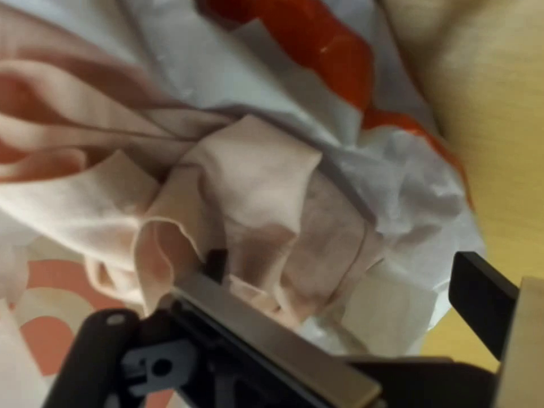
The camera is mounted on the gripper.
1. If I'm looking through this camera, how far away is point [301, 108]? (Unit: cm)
~15cm
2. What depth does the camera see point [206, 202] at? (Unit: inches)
~6in
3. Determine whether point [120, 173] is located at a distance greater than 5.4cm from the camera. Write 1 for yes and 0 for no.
1
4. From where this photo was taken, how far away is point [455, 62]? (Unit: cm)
~18cm
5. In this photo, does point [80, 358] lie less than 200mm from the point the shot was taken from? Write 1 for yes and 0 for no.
1
